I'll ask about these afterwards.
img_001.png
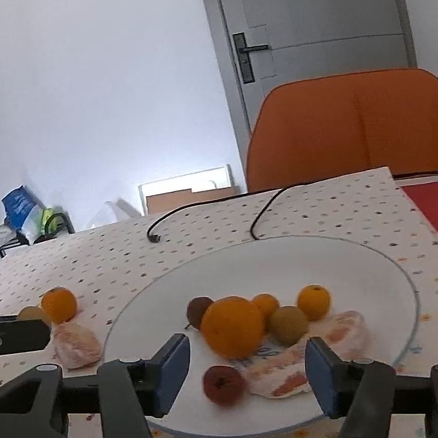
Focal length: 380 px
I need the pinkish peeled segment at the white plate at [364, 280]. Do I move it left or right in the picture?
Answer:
right
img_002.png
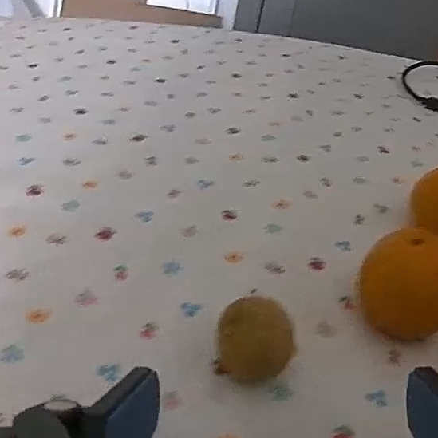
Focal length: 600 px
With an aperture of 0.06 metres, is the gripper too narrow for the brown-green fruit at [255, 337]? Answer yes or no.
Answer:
no
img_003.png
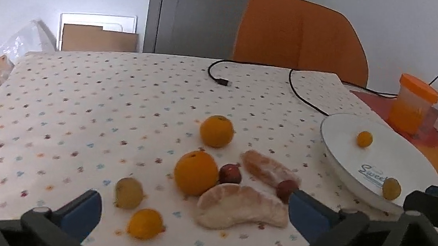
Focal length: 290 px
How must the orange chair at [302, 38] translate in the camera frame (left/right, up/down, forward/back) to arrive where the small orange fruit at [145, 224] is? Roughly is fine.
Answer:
left by 0.37 metres, down by 0.34 metres and back by 0.62 metres
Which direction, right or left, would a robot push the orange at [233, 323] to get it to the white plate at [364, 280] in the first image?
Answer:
right
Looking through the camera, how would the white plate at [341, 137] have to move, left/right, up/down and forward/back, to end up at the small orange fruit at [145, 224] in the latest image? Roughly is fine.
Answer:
left by 0.25 metres, down by 0.06 metres and back by 0.17 metres
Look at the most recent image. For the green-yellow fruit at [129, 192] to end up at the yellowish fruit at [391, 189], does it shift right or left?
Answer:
right
